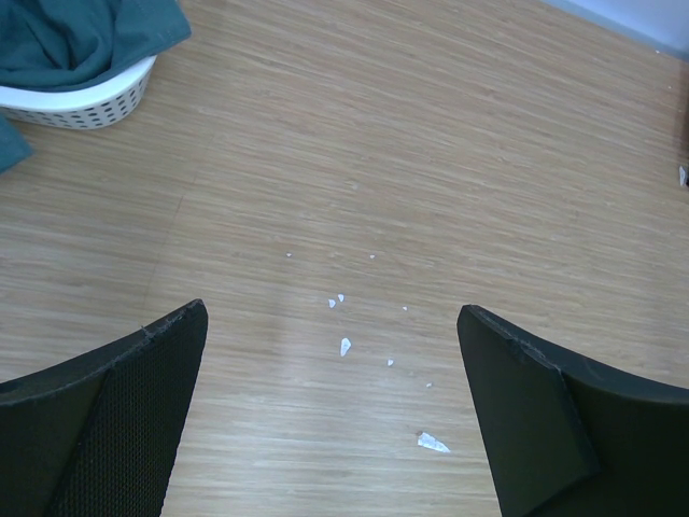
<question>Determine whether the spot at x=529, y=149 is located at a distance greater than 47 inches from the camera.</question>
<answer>no</answer>
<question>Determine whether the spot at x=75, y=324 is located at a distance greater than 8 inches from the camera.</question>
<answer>yes</answer>
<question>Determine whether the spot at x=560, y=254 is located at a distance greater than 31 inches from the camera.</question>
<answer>no</answer>
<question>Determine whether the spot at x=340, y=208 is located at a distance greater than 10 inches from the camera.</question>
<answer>yes</answer>
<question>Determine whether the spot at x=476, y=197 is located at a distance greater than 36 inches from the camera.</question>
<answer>no</answer>
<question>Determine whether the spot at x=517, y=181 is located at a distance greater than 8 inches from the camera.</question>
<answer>yes</answer>
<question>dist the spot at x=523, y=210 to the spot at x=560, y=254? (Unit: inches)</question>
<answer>2.6 inches</answer>
